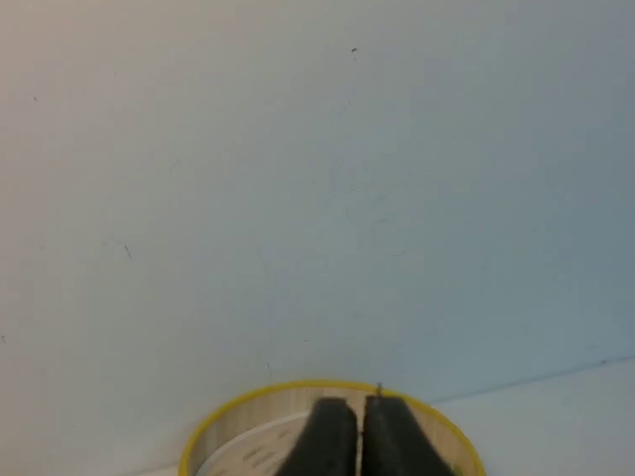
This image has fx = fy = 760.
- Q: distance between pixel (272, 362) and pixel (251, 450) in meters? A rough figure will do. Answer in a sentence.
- A straight line from pixel (272, 362) to pixel (251, 450) would be 0.09 meters long.
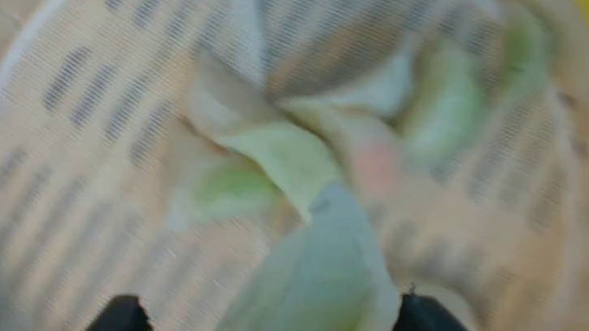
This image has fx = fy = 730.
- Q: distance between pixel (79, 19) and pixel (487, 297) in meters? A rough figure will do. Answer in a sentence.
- A straight line from pixel (79, 19) to pixel (487, 297) would be 0.19 meters long.
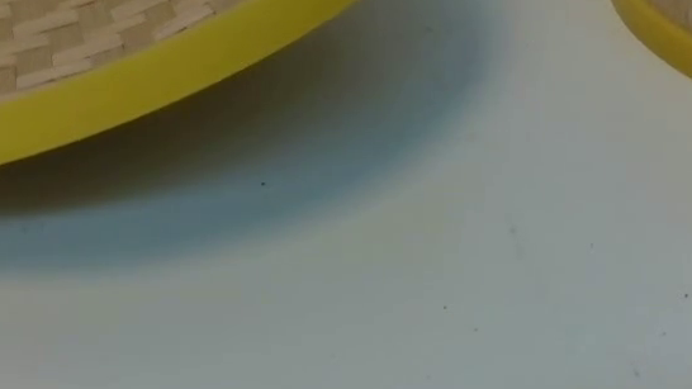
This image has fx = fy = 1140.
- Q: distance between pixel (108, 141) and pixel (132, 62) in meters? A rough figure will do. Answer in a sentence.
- A straight line from pixel (108, 141) to pixel (132, 62) would be 0.12 meters long.
